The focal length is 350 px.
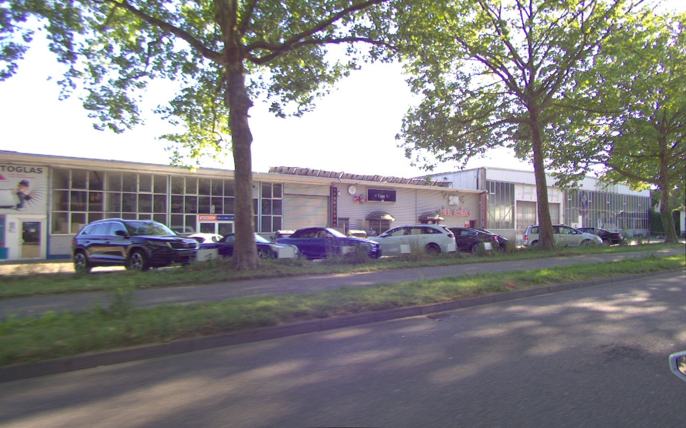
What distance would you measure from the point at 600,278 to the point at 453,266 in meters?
3.63

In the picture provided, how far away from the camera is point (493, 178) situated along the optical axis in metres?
37.4

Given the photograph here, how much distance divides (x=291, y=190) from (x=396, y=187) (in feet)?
31.7

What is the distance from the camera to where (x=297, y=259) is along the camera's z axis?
34.0 feet

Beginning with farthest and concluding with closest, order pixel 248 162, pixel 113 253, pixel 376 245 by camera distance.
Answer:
pixel 376 245 > pixel 113 253 > pixel 248 162

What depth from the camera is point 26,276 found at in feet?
22.0

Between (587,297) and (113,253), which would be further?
(113,253)

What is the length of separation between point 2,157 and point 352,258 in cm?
1934

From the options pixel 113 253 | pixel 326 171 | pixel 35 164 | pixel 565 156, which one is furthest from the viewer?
pixel 326 171

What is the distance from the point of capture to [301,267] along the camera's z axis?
9102 mm

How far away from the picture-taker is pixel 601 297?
6885mm

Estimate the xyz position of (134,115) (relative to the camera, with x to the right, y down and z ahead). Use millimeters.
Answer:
(-8221, -3806, 13684)

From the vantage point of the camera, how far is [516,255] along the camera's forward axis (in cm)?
1328

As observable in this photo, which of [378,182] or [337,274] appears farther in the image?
[378,182]

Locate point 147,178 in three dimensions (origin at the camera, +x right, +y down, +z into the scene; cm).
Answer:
(-1381, -258, 2445)

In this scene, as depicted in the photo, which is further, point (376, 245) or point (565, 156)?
point (565, 156)

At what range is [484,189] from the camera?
35872mm

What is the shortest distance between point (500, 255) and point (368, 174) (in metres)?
18.3

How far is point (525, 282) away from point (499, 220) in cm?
3233

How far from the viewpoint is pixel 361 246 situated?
1182 centimetres

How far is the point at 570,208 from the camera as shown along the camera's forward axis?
4553cm

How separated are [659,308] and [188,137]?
51.5 ft

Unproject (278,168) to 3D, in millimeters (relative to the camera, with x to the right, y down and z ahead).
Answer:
(-4735, -3218, 24707)
